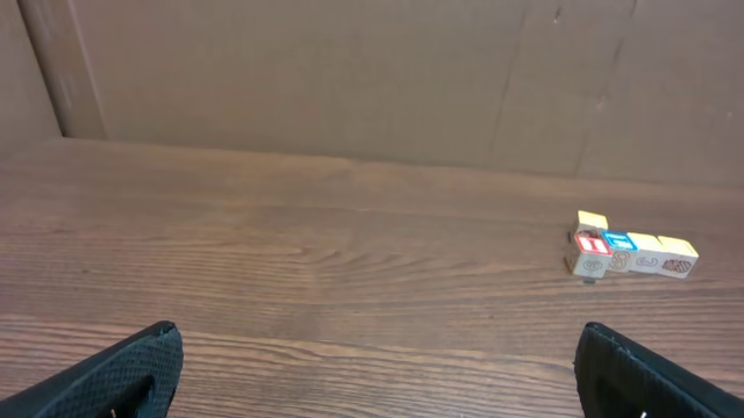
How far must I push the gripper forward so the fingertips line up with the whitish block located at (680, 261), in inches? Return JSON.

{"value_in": 10.1}

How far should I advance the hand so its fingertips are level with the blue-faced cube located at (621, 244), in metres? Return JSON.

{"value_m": 0.266}

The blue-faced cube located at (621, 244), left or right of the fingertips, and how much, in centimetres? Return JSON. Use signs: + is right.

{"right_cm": 25.8}

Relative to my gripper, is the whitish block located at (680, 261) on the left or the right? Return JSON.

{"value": "right"}

